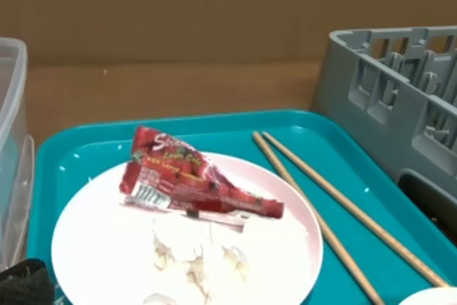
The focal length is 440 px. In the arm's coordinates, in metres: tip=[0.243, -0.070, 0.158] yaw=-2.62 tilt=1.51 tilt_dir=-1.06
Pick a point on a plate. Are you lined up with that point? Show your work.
Plate: pixel (100, 262)
Going straight down, the gripper lands: below the image
Gap right in the image: about -0.084 m
Gap up in the image: about 0.136 m
Image right, in the arm's axes = (cos(yaw), sin(yaw)) = (cos(-2.62), sin(-2.62)) = (-0.867, -0.498)
Image up, in the arm's axes = (-sin(yaw), cos(yaw)) = (0.498, -0.867)
Move = gap right * image right + gap up * image up = -0.084 * (-0.867, -0.498) + 0.136 * (0.498, -0.867) = (0.141, -0.076) m
Target = tip + move = (0.243, -0.070) + (0.141, -0.076) = (0.384, -0.146) m
Length of the move = sqrt(0.141^2 + (-0.076)^2) = 0.160 m
Lined up (within 0.02 m)? 0.160 >= 0.02, so no
